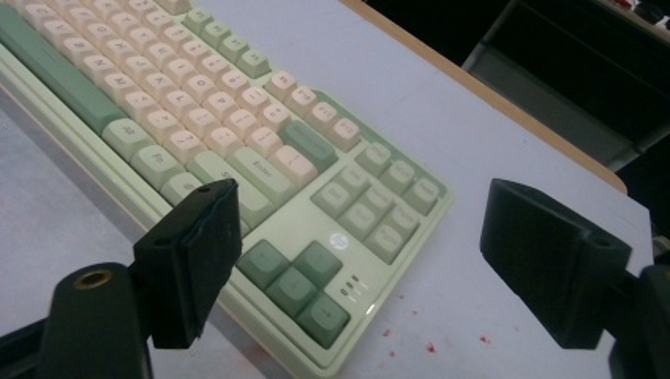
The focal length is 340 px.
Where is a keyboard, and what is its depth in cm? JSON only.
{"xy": [166, 103], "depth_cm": 20.1}
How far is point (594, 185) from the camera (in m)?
0.379
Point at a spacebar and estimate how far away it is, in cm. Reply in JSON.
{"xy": [75, 90], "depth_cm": 18.4}
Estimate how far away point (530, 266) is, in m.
0.082
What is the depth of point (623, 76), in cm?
129.4
